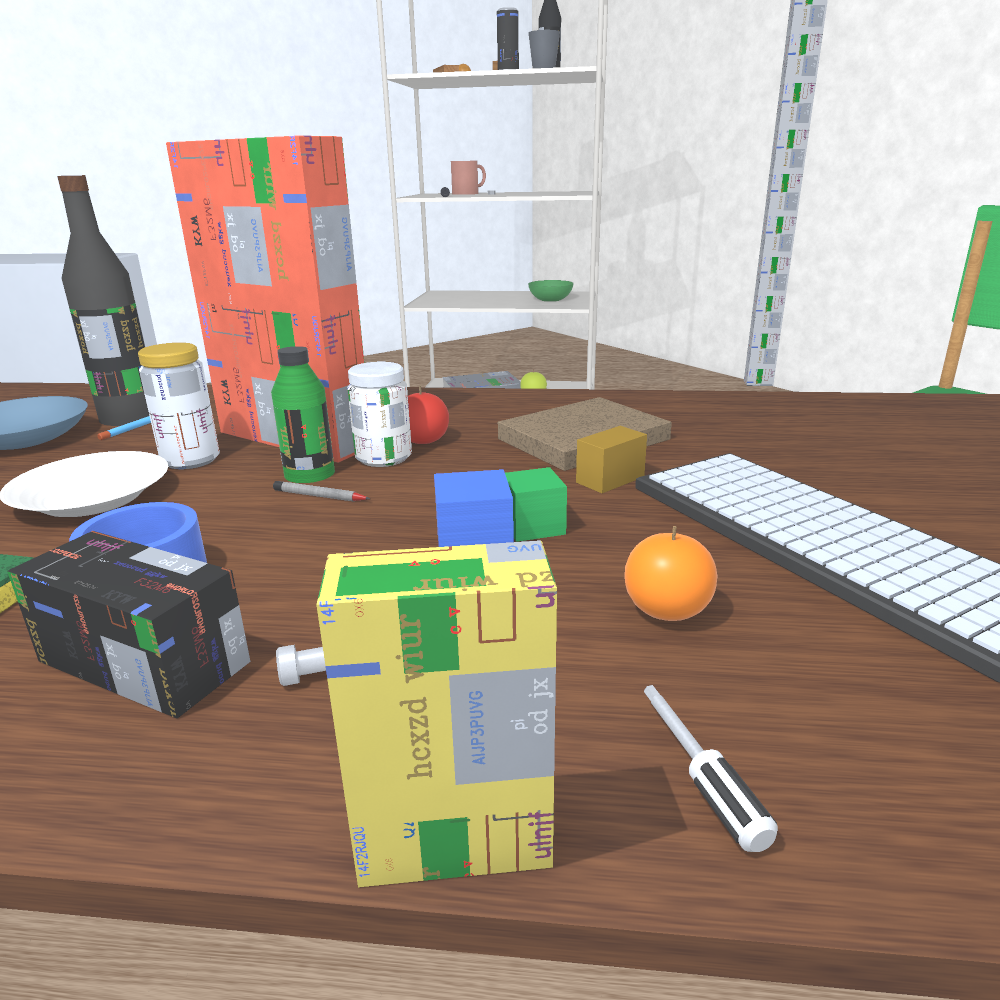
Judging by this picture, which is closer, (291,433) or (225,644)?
(225,644)

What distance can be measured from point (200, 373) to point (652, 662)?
58.2cm

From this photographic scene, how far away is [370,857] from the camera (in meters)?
0.334

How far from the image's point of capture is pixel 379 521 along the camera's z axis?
0.691 meters

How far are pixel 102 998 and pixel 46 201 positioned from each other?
305.0cm

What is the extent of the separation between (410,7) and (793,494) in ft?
6.454

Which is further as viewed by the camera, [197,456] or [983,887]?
[197,456]

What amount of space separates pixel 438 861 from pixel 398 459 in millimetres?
526

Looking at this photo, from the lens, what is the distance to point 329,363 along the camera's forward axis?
2.573ft

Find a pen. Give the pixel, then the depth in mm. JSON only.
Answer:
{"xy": [318, 491], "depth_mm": 739}

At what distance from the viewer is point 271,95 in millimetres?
3319

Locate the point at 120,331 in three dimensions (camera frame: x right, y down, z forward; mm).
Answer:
(-479, -213, 924)

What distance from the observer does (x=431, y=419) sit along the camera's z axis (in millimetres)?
845

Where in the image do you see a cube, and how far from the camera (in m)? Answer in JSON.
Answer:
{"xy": [537, 504], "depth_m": 0.639}

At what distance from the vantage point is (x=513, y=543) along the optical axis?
1.033ft

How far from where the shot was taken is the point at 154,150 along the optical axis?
122.96 inches

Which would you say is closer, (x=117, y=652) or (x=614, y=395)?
(x=117, y=652)

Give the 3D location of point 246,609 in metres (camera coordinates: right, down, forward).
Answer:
(-0.193, 0.084, 0.558)

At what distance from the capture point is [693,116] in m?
3.300
